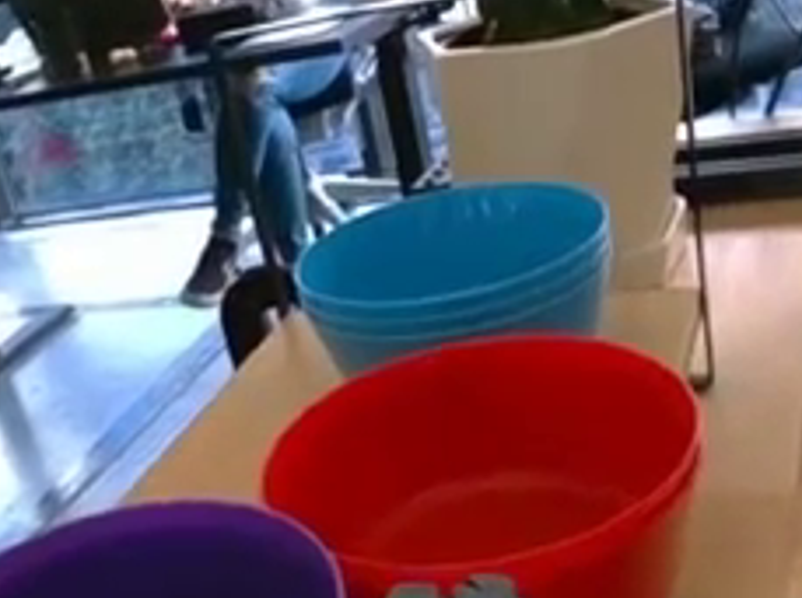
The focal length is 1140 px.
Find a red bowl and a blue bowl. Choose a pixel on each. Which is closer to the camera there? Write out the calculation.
Red bowl: pixel (495, 459), depth ≈ 37.9 cm
Blue bowl: pixel (450, 250), depth ≈ 47.2 cm
Depths: 37.9 < 47.2
Closer to the camera: red bowl
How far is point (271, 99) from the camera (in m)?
2.910
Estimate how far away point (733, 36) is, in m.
2.719
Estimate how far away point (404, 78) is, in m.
2.340
